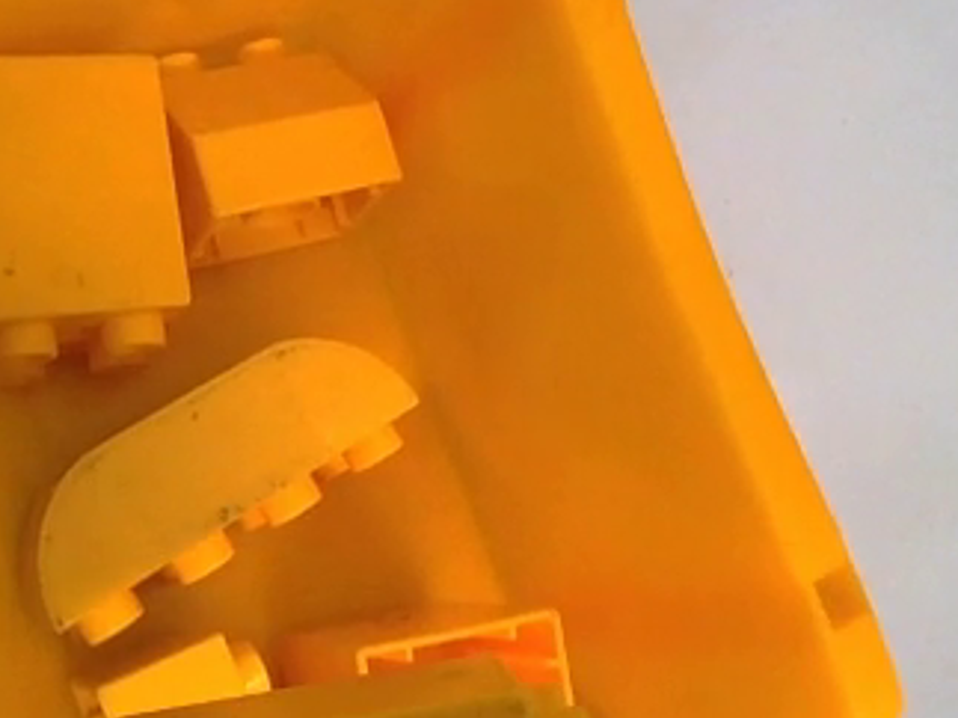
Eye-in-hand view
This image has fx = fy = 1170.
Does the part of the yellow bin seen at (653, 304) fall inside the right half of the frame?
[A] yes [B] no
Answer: A
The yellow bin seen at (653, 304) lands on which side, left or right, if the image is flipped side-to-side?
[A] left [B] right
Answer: A
